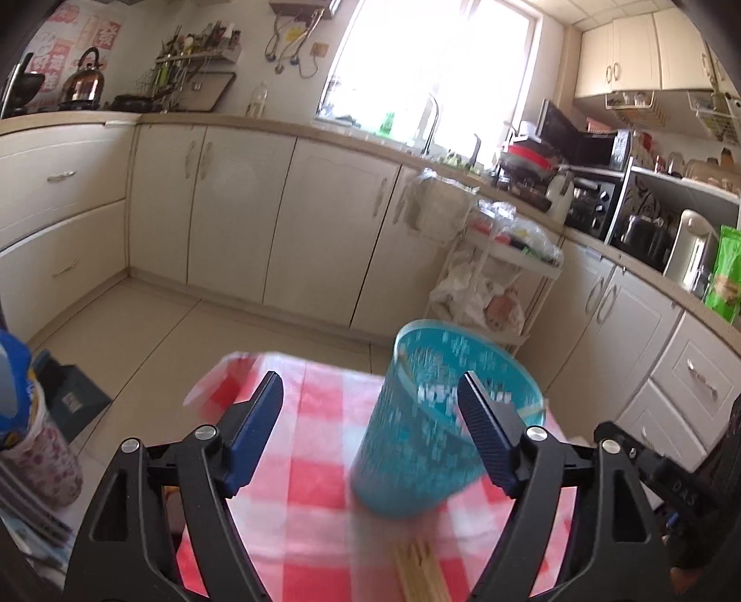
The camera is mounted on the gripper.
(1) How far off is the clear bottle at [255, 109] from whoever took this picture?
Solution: Around 110.7cm.
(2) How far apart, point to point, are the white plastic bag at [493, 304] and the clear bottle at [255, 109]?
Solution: Around 142.8cm.
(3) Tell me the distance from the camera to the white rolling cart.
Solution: Around 74.7cm.
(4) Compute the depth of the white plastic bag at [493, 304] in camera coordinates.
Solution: Around 101.7cm.
